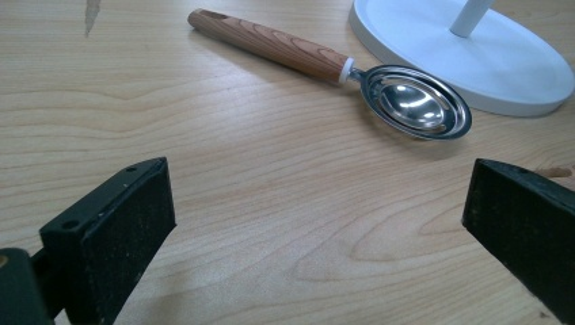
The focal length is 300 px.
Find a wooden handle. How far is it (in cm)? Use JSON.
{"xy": [275, 45], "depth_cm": 19.6}
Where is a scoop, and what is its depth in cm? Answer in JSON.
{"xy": [410, 98], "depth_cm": 19.1}
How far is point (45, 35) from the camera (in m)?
0.18
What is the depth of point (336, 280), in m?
0.12
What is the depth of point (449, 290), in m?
0.12
